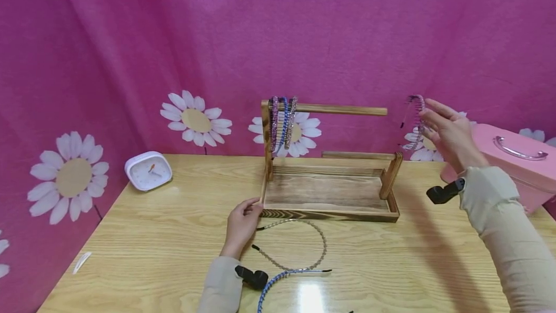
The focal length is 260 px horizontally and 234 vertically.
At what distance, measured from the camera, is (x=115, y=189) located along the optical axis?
62.5cm

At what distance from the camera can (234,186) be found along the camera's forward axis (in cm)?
66.3

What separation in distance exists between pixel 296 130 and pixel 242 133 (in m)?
0.14

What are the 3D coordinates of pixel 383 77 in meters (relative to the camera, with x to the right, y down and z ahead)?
(0.228, -0.189, 0.559)

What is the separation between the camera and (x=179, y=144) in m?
0.73

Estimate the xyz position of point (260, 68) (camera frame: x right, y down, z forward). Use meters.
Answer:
(-0.037, -0.209, 0.561)

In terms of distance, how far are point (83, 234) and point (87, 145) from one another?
0.655 feet

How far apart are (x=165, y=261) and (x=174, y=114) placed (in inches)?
14.54

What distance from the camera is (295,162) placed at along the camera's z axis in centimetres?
71.1

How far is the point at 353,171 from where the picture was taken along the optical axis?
66.5 centimetres

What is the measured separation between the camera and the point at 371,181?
2.166 feet

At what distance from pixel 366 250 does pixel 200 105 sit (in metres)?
0.50

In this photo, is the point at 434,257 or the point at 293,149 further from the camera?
the point at 293,149

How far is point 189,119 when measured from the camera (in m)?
0.67

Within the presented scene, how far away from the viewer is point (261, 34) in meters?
0.51

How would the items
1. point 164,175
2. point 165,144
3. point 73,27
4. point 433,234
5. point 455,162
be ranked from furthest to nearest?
point 165,144 → point 164,175 → point 433,234 → point 73,27 → point 455,162

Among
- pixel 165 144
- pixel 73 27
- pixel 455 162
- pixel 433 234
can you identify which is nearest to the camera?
pixel 455 162

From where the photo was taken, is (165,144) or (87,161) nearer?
(87,161)

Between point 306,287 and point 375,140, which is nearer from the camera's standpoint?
point 306,287

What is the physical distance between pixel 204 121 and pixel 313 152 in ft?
0.98

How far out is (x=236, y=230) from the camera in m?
0.50

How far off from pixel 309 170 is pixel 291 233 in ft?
0.61

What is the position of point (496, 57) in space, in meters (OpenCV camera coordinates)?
(0.441, -0.221, 0.515)
